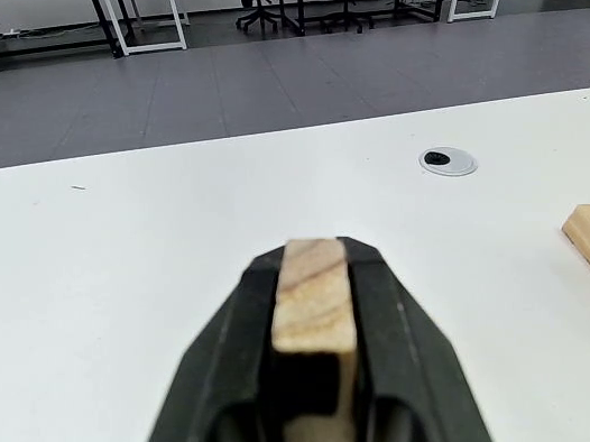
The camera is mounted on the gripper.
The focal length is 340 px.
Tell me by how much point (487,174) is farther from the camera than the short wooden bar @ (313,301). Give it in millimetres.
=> 275
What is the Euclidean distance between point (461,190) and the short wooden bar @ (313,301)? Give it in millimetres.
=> 303
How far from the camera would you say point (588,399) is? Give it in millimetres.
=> 169
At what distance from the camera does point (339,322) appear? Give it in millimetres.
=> 60
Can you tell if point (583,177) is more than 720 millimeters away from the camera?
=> No
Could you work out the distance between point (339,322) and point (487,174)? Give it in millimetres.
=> 340
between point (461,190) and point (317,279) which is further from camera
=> point (461,190)
